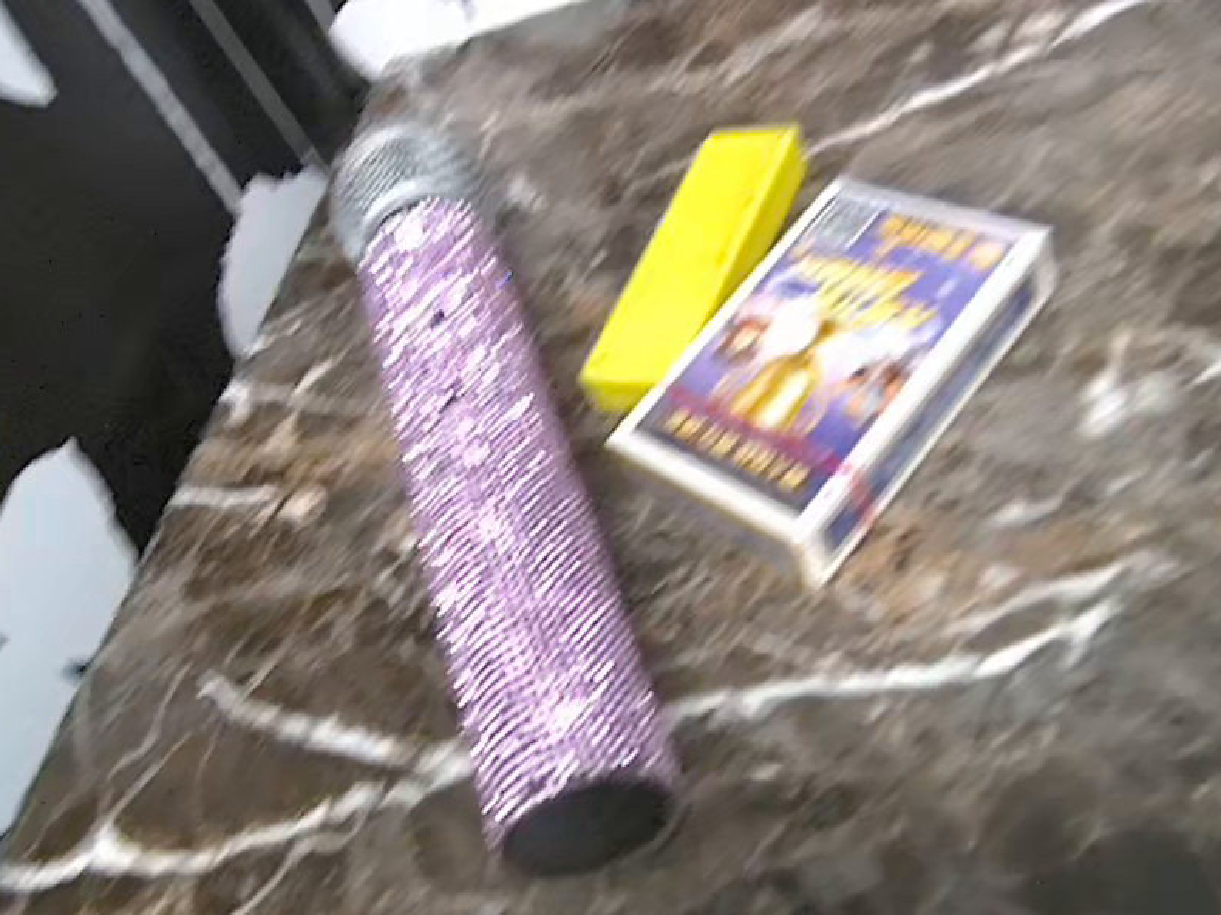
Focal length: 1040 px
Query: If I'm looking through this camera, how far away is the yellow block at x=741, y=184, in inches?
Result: Around 11.4 in.
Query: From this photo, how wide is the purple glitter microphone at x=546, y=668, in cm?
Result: About 3.8 cm.
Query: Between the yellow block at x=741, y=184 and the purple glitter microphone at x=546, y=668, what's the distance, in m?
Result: Somewhere around 0.157 m.
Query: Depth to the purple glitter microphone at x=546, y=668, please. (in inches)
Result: Depth: 7.7 in.
